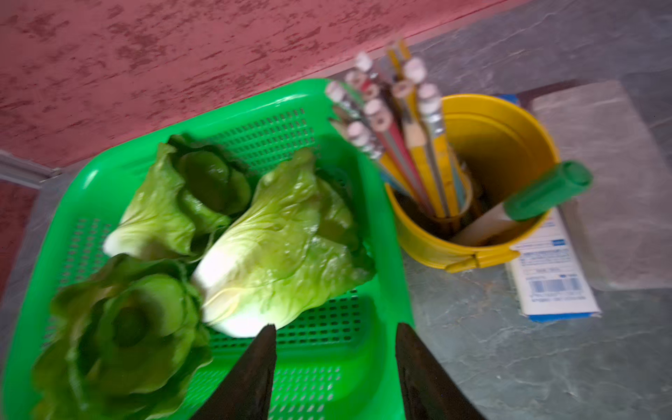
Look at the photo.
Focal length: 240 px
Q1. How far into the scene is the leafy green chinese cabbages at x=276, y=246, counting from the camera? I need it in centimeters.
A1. 17.8 centimeters

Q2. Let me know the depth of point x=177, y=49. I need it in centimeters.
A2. 32.3 centimeters

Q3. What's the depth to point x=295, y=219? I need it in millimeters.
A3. 173 millimeters

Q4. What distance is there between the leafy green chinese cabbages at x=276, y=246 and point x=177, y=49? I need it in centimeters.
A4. 32.0 centimeters

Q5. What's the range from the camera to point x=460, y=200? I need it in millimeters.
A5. 150 millimeters

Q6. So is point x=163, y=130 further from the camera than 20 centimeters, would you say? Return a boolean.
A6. true

